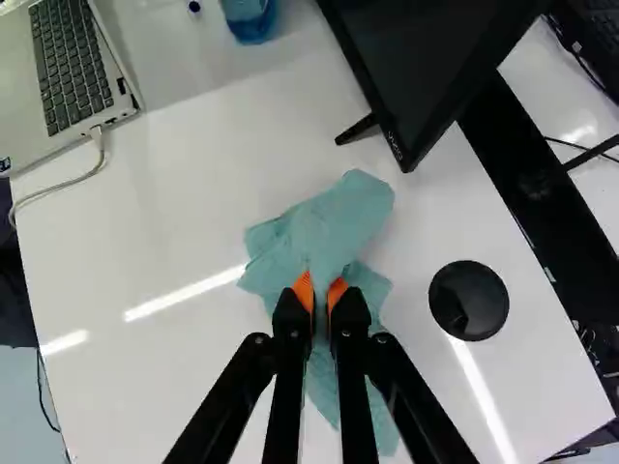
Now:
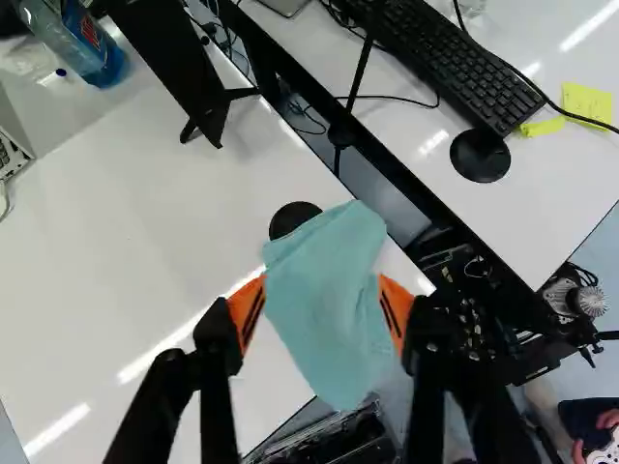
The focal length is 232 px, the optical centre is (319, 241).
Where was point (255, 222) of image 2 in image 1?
[415, 272]
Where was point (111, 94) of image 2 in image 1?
[257, 53]
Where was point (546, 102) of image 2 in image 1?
out of view
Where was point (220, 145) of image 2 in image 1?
[411, 169]
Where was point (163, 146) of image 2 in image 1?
[313, 141]
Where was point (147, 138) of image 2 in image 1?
[294, 125]
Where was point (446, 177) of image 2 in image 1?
out of view
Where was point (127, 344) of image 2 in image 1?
hidden
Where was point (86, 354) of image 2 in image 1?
[178, 379]
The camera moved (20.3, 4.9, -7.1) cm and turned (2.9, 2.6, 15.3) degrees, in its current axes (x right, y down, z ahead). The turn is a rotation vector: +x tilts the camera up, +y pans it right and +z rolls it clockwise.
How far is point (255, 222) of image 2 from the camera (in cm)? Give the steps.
In image 1: (415, 272)
Lens distortion: small
Corrected for the turn = (415, 272) rotated by (-2.9, -2.6, -15.3) degrees = (410, 258)
Disparity in x = 410 - 255 = 155 px
Pixels from centre = 410 - 319 = 91 px
Depth = (focal length * move right - pixels from centre * move ahead) / disparity = (232 * 20.3 - 91 * (-7.1)) / 155 = (4709.6 - (-646.1)) / 155 = 5355.7 / 155 = 34.6 cm
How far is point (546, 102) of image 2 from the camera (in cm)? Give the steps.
In image 1: out of view, so can't triangulate
Depth by eye: about 36.2 cm
